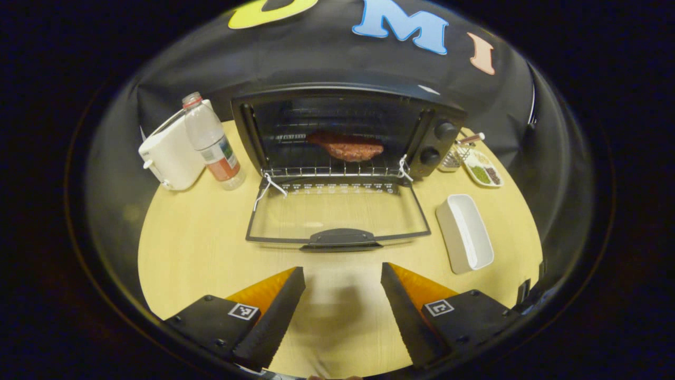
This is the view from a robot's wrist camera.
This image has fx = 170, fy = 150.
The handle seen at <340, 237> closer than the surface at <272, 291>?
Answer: Nope.
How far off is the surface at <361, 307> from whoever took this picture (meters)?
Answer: 0.181m.
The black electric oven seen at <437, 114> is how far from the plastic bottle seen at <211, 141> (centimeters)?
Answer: 35.0cm.
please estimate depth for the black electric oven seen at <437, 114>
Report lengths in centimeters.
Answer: 19.1cm.
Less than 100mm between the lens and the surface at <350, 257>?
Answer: Nope.
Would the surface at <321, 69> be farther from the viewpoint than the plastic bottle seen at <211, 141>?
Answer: Yep.
